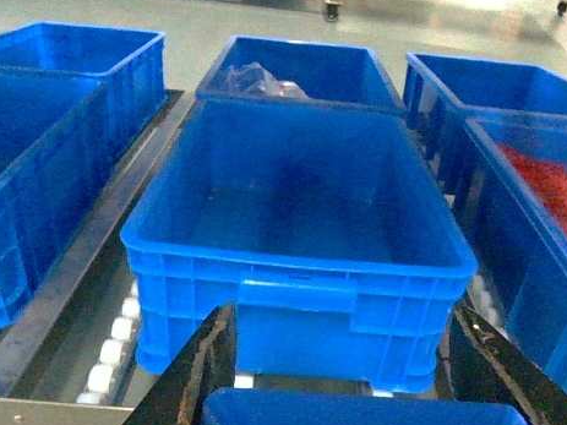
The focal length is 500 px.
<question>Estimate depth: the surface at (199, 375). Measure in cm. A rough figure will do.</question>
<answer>about 7cm</answer>
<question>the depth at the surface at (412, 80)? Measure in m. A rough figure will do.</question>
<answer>about 1.16m</answer>
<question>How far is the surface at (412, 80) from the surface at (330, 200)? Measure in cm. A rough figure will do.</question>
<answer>about 49cm</answer>
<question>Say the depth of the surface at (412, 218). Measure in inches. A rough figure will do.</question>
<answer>about 24in</answer>
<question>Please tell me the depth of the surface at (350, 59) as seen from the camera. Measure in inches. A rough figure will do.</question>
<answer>about 47in</answer>
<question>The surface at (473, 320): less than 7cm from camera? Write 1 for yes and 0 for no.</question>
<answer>0</answer>
